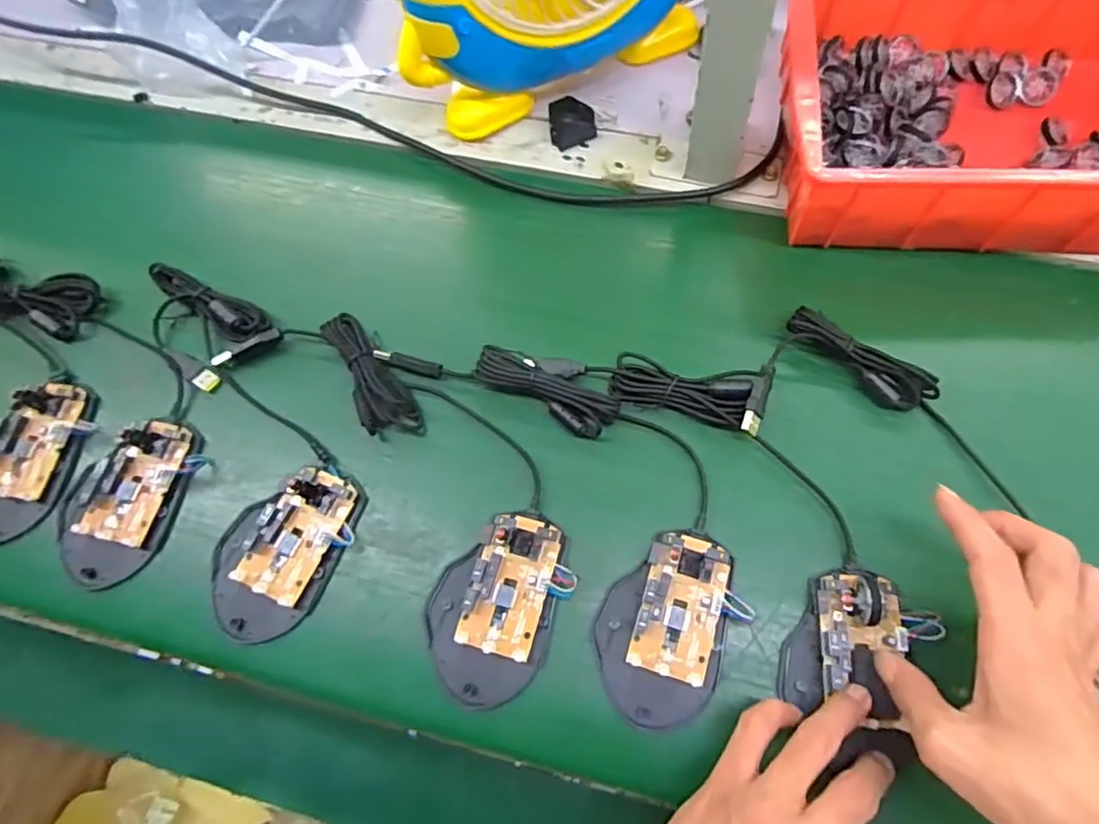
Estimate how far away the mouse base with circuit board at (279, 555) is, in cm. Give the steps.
Edge pixels: (327, 468), (230, 638)
Actual size ≈ 12.1 cm
Size in pixels = √((327 - 230)² + (638 - 468)²) = 196 px
Focal length ≈ 610 px
Depth = focal length × actual size / size in pixels = 610 × 12.1 / 196 = 37.7 cm
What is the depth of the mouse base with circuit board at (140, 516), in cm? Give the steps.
Edge pixels: (166, 420), (82, 587)
Actual size ≈ 12.1 cm
Size in pixels = √((166 - 82)² + (587 - 420)²) = 187 px
Depth = focal length × actual size / size in pixels = 610 × 12.1 / 187 = 39.5 cm
